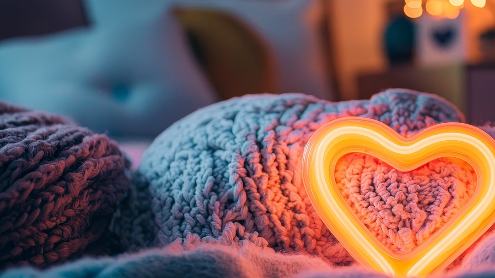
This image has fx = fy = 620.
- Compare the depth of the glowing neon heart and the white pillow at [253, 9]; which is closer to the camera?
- The glowing neon heart.
